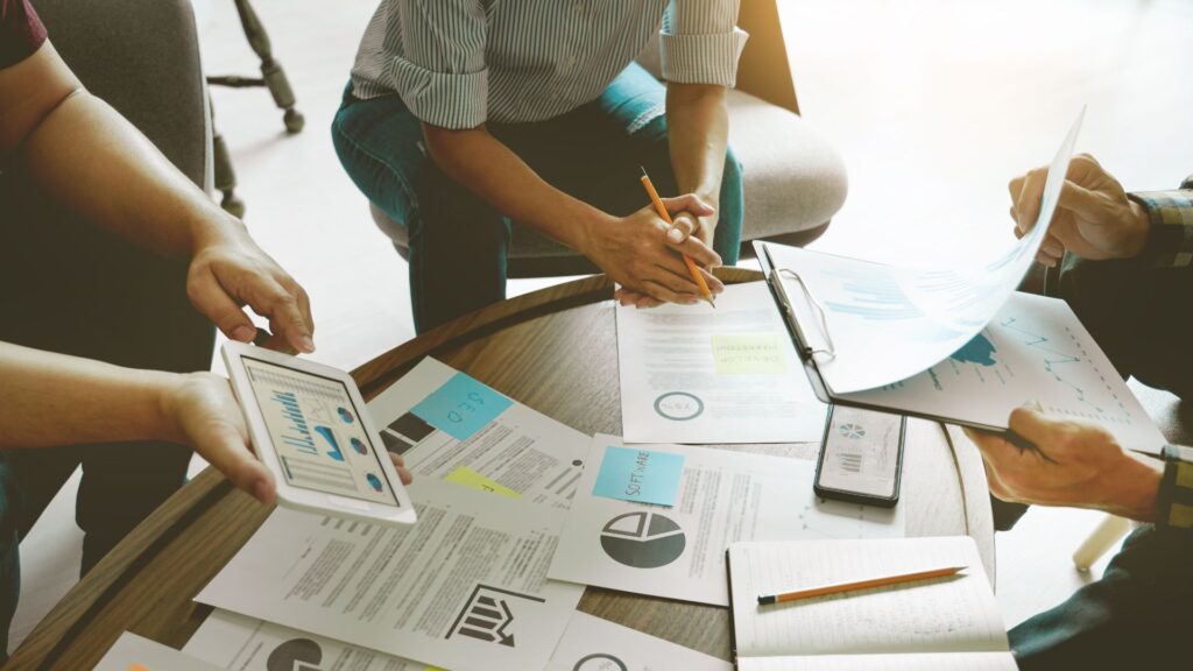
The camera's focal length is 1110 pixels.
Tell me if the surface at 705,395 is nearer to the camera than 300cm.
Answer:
Yes.
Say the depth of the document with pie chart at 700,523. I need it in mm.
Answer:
Approximately 961mm.
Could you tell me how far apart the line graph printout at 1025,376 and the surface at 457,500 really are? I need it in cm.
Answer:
Approximately 50.2cm.
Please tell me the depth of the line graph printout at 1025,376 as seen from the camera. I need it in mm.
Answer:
Approximately 953mm.
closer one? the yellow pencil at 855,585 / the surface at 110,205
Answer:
The yellow pencil at 855,585.
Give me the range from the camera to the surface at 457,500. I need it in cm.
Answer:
Approximately 97.7cm.
